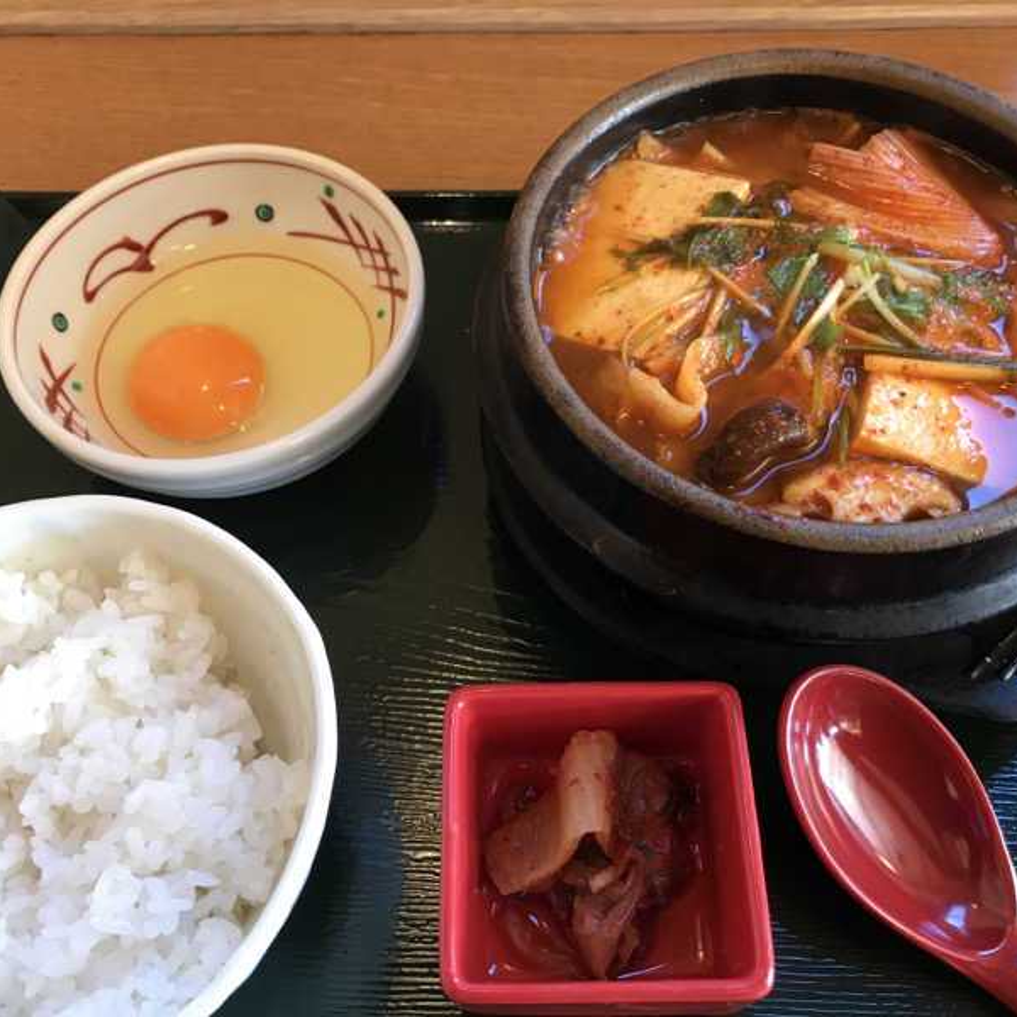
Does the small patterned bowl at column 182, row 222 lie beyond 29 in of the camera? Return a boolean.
false
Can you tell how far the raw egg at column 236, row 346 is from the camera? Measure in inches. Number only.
15.4
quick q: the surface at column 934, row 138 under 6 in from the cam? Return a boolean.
false
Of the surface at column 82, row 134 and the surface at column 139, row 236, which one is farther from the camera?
surface at column 82, row 134
